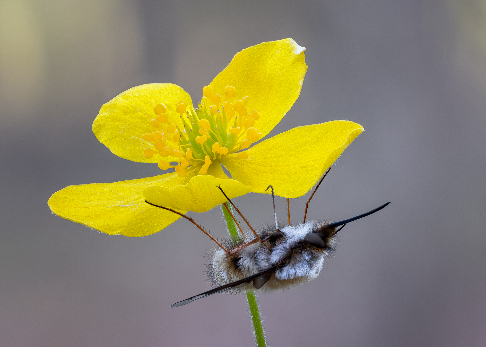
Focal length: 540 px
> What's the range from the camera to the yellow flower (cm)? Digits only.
4.1
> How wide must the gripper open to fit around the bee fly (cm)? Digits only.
0.7
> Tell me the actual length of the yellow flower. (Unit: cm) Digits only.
2.5
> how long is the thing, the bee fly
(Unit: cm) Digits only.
1.6
